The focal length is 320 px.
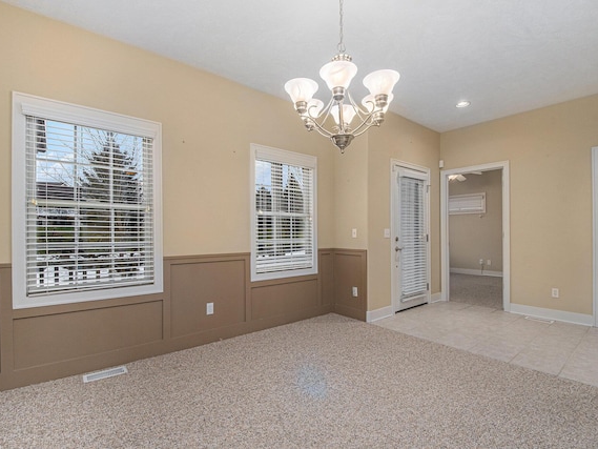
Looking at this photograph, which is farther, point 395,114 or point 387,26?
point 395,114

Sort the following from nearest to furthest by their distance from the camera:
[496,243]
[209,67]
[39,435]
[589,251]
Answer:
[39,435] → [209,67] → [589,251] → [496,243]

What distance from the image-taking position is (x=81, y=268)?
106 inches

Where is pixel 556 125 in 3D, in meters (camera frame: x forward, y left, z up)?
(4.11, -3.37, 1.29)

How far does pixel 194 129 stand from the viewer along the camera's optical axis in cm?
329

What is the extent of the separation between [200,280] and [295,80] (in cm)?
219

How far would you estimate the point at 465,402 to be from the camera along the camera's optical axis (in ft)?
7.10

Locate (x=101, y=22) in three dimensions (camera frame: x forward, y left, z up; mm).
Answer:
(2602, 1590, 1625)

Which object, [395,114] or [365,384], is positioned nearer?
[365,384]

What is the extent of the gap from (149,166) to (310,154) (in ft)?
6.69

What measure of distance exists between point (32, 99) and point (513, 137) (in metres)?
5.49

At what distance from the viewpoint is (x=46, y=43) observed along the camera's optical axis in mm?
2547

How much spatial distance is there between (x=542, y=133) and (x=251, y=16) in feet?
13.3

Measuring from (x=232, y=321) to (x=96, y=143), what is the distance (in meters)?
2.17

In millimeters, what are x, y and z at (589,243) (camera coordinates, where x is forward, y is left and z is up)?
(3862, -3569, -233)

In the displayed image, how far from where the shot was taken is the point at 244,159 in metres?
3.64

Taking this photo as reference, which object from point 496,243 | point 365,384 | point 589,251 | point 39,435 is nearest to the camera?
point 39,435

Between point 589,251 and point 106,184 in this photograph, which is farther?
point 589,251

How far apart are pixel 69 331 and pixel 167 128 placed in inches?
76.8

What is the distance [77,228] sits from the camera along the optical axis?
2647mm

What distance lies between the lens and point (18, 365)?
2430mm

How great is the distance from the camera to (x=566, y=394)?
225 cm

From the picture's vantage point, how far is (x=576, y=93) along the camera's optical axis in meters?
3.77
